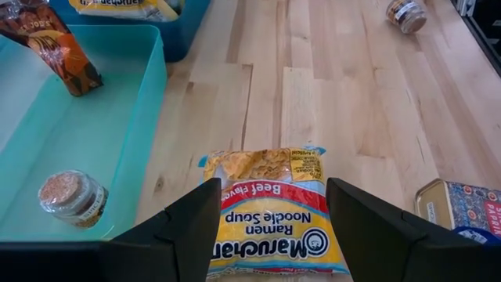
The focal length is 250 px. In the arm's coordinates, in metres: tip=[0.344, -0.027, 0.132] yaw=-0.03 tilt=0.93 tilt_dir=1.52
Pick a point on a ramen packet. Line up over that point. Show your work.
Ramen packet: pixel (275, 240)
Going straight down, the gripper lands at: (263, 242)
Offset right in the picture ≈ 0.010 m
Offset up in the picture ≈ 0.002 m
Picture right, in the arm's axes = (cos(yaw), sin(yaw)) = (cos(-0.03), sin(-0.03)) = (1.000, -0.030)
Picture up, in the arm's axes = (-sin(yaw), cos(yaw)) = (0.030, 1.000)
Move = offset right × picture right + offset up × picture up = 0.010 × (1.000, -0.030) + 0.002 × (0.030, 1.000) = (0.010, 0.002) m
New position = tip + move = (0.344, -0.027) + (0.010, 0.002) = (0.354, -0.025) m
Length of the move = √(0.010² + 0.002²) = 0.010 m
Lined up to begin with (within 0.02 m)? 0.010 < 0.02, so yes
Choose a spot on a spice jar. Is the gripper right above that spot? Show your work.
Spice jar: pixel (72, 194)
Going straight down, the gripper lands at: (263, 242)
Offset right in the picture ≈ -0.152 m
Offset up in the picture ≈ 0.032 m
Picture right, in the arm's axes = (cos(yaw), sin(yaw)) = (cos(-0.03), sin(-0.03)) = (1.000, -0.030)
Picture up, in the arm's axes = (-sin(yaw), cos(yaw)) = (0.030, 1.000)
Move = offset right × picture right + offset up × picture up = -0.152 × (1.000, -0.030) + 0.032 × (0.030, 1.000) = (-0.151, 0.037) m
New position = tip + move = (0.344, -0.027) + (-0.151, 0.037) = (0.193, 0.010) m
Length of the move = √((-0.151)² + 0.037²) = 0.155 m
Lined up (within 0.02 m)? 0.155 ≥ 0.02, so no
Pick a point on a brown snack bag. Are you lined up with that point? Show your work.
Brown snack bag: pixel (32, 24)
Going straight down, the gripper lands at: (263, 242)
Offset right in the picture ≈ -0.241 m
Offset up in the picture ≈ 0.208 m
Picture right, in the arm's axes = (cos(yaw), sin(yaw)) = (cos(-0.03), sin(-0.03)) = (1.000, -0.030)
Picture up, in the arm's axes = (-sin(yaw), cos(yaw)) = (0.030, 1.000)
Move = offset right × picture right + offset up × picture up = -0.241 × (1.000, -0.030) + 0.208 × (0.030, 1.000) = (-0.235, 0.215) m
New position = tip + move = (0.344, -0.027) + (-0.235, 0.215) = (0.109, 0.188) m
Length of the move = √((-0.235)² + 0.215²) = 0.319 m
Lined up (within 0.02 m)? 0.319 ≥ 0.02, so no
